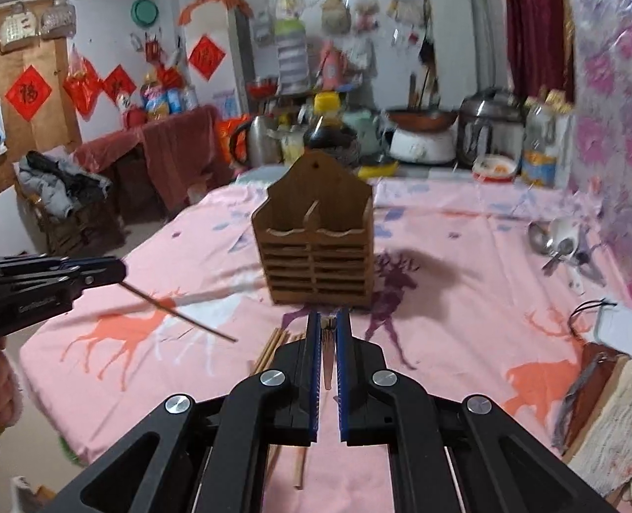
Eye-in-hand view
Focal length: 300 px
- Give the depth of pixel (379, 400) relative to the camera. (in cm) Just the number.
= 7.2
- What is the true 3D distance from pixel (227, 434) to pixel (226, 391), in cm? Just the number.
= 29.4
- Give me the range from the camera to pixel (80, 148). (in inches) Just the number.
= 65.3
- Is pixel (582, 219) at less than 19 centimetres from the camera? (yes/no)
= No
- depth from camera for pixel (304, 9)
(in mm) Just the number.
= 1952
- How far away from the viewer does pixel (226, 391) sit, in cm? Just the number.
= 31.0
